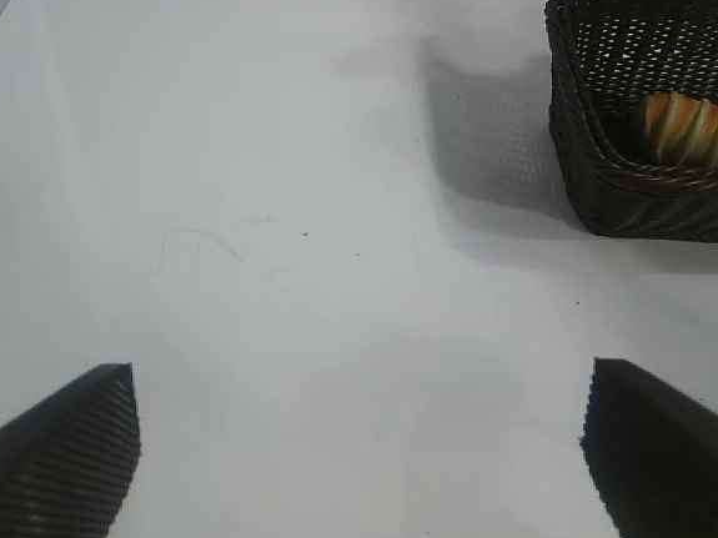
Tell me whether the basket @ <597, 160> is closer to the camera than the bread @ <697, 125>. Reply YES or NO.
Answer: YES.
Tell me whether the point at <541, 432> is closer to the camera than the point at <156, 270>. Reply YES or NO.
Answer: YES.
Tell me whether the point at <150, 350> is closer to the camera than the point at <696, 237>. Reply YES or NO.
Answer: YES.
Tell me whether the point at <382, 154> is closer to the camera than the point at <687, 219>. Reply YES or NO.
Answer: NO.
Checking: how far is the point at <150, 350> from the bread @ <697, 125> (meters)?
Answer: 0.409 m.
